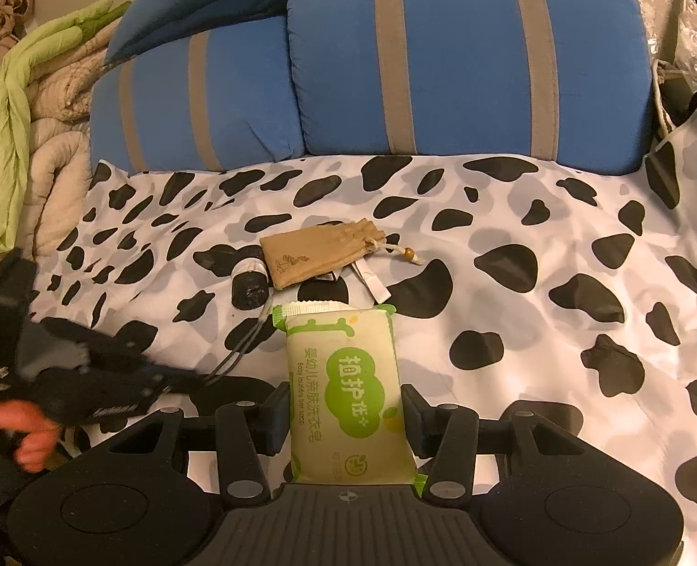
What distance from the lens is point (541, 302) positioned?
0.958 ft

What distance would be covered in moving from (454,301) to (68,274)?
72.2 cm

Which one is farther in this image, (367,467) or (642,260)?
(642,260)

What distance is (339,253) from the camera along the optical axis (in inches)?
14.25

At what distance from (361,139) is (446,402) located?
44.2cm

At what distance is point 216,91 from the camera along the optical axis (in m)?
0.551

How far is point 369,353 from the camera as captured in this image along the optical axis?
0.131m

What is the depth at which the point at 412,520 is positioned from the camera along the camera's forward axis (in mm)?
47

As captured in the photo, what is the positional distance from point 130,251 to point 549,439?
0.682 meters

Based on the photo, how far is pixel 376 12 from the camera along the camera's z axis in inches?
15.95

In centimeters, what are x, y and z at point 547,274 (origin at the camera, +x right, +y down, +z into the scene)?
(20.2, -1.2, 31.0)

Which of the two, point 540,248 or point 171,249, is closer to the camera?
point 540,248

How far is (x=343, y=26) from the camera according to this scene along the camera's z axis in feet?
1.425

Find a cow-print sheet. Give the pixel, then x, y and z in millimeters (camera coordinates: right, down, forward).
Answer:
(513, 209), at (198, -92, 378)

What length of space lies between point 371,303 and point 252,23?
57.1 cm

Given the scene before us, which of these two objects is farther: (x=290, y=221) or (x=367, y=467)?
(x=290, y=221)

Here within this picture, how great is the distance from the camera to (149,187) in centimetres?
68.9

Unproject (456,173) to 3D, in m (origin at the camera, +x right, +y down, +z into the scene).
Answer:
(0.151, -0.157, 0.457)
